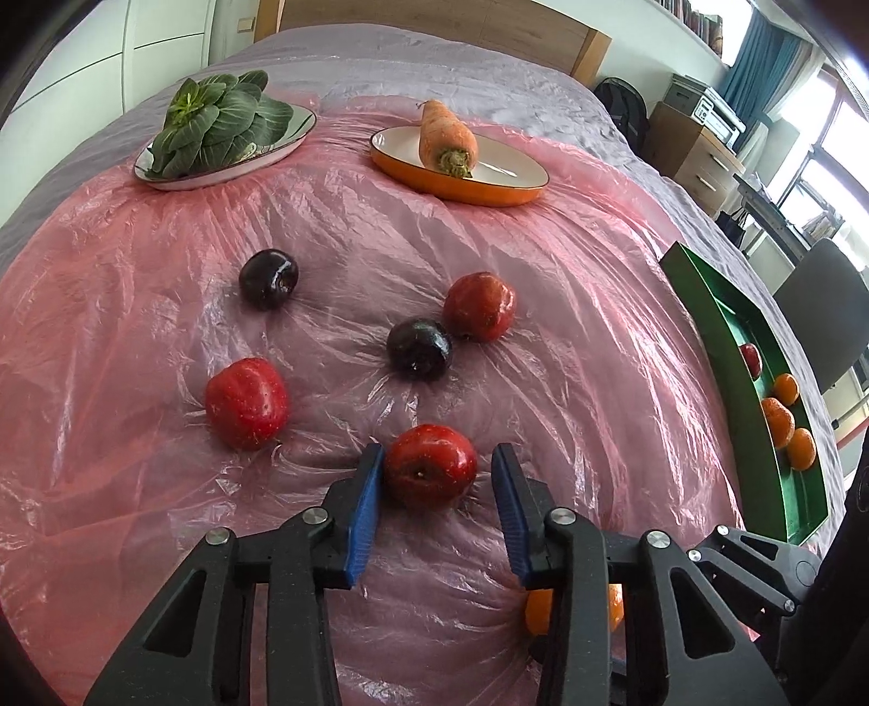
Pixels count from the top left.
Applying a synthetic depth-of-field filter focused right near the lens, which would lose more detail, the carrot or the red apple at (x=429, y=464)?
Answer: The carrot.
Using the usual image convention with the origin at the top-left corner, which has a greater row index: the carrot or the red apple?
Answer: The red apple.
